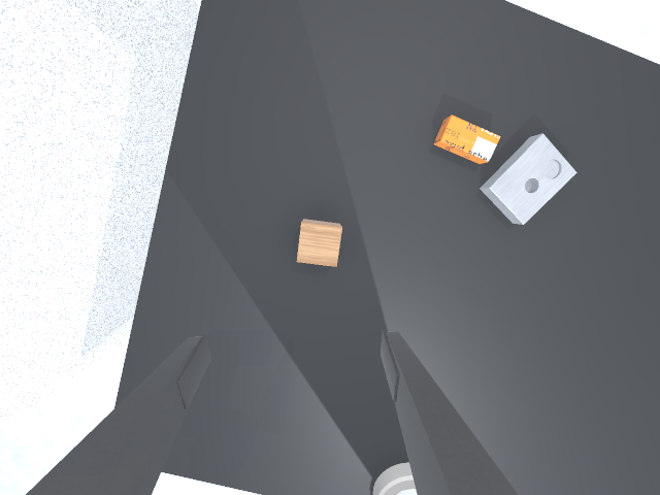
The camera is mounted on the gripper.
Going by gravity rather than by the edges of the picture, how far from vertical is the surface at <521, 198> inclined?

90 degrees

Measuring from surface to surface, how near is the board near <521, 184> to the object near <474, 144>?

0.020 m

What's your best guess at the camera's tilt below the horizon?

80 degrees

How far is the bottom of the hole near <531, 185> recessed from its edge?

0.010 m

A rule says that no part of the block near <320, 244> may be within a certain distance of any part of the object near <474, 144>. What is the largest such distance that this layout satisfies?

0.130 m

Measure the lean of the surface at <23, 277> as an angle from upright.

0 degrees

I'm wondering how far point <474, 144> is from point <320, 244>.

0.185 m

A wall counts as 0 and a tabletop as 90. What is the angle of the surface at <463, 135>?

90 degrees

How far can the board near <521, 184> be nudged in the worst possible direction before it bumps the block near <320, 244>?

0.159 m

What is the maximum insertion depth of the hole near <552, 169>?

0.003 m

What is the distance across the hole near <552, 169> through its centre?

0.020 m

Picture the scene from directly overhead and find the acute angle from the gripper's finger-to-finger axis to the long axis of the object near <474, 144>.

22 degrees

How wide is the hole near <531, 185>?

0.015 m

